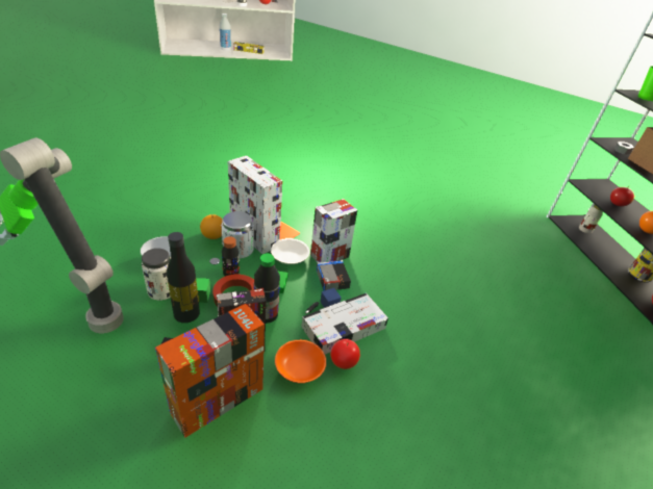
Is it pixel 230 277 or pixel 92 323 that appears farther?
pixel 230 277

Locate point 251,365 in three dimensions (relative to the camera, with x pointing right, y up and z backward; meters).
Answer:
(-0.140, -0.227, -0.817)

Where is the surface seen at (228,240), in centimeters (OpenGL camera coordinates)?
(-24.3, 0.9, -108.7)

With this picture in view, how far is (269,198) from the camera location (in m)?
1.124

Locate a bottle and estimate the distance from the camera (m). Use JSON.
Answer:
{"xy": [181, 281], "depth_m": 0.928}

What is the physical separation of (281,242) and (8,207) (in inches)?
25.27

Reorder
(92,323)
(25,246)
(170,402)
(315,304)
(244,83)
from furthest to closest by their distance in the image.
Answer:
(244,83), (25,246), (315,304), (92,323), (170,402)

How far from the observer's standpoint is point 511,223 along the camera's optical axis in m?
1.485

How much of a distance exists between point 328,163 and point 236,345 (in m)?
1.054

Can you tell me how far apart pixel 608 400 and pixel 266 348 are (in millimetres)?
766

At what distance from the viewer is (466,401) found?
92.6cm

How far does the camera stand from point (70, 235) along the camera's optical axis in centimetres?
83.1

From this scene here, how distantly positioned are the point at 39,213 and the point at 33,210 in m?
0.024

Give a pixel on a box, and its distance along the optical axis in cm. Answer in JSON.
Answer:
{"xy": [333, 276], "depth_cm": 114.4}

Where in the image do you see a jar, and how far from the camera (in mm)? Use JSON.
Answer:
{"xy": [156, 273], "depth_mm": 995}

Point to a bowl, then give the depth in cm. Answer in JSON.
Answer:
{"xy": [290, 251], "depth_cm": 124.3}

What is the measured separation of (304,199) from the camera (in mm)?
1467

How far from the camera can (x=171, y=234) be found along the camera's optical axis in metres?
0.892

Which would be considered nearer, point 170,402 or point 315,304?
point 170,402

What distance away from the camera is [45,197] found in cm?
78.7

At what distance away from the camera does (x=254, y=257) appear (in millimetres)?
1213
